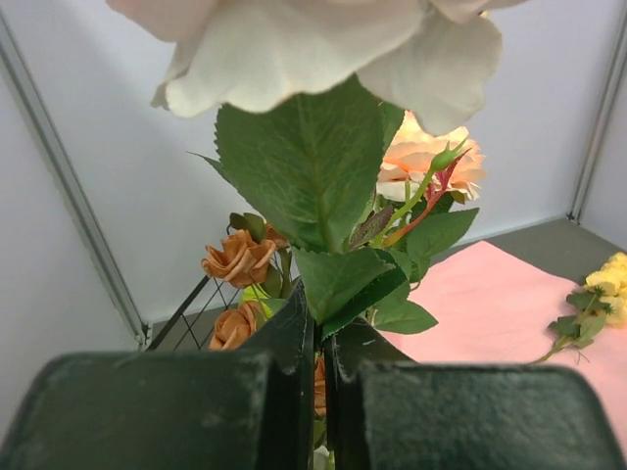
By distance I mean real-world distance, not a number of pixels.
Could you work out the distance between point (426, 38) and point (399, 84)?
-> 0.8 cm.
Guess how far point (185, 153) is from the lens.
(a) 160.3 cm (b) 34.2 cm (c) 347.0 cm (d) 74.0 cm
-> d
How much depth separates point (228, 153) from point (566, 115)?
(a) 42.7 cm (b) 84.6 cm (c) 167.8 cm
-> b
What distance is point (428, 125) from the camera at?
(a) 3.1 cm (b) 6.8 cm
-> b
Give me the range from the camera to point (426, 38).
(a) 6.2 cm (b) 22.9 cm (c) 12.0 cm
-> a
